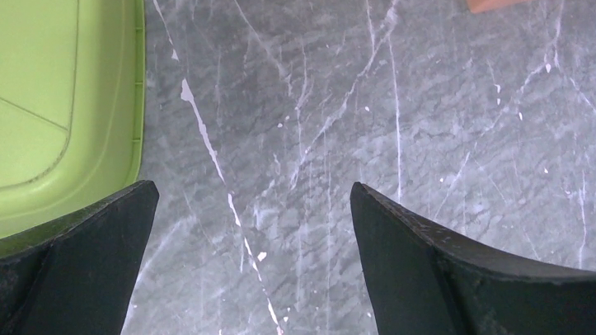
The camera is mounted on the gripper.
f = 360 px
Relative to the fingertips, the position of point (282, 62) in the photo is higher.
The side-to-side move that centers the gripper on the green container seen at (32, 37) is 5.9 inches left.
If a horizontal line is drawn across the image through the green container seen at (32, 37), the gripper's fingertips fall below it.
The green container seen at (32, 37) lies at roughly 9.2 inches from the camera.
